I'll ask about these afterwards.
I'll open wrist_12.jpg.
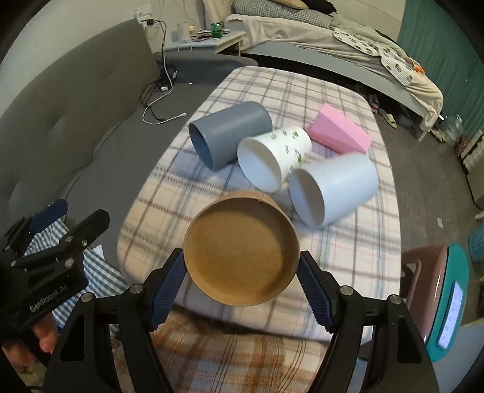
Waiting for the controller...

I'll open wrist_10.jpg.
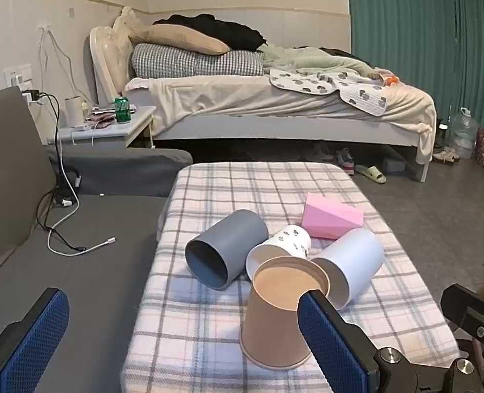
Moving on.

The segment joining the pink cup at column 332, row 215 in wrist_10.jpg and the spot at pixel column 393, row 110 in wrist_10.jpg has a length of 155.0cm.
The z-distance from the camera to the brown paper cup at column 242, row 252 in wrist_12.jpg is 11.3cm.
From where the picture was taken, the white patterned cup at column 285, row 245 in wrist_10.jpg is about 35.0cm away.
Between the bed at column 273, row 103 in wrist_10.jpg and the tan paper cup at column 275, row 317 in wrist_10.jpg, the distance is 155.3cm.
